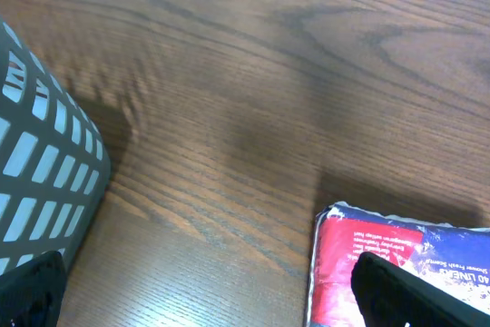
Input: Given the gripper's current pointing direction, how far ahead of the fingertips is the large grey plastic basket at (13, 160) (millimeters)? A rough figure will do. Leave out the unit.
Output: 65
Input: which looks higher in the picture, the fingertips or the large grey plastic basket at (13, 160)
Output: the large grey plastic basket at (13, 160)
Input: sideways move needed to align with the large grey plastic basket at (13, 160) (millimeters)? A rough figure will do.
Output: left 100
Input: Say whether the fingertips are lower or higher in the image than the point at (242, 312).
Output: higher
